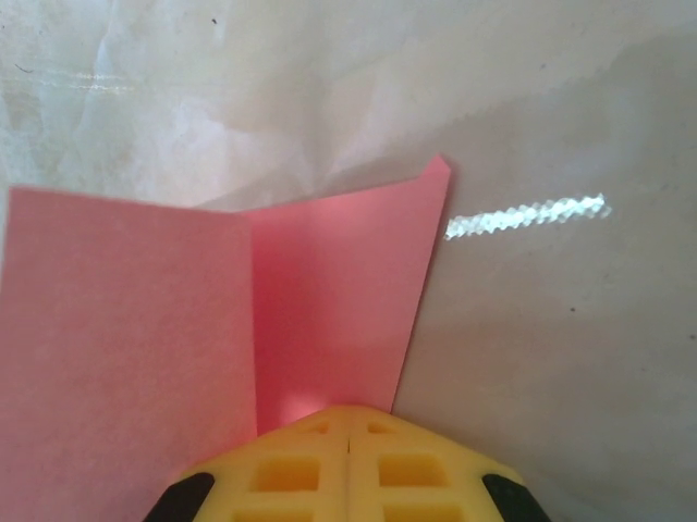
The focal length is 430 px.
camera depth of the surface at (271, 408)	10.0 centimetres
estimated depth of the surface at (597, 473)	6.6 centimetres
the surface at (473, 72) depth	6.2 centimetres
closer one (the surface at (259, 213), the surface at (255, 484))	the surface at (255, 484)
depth to the surface at (383, 104)	7.1 centimetres
range to the surface at (276, 84)	8.3 centimetres
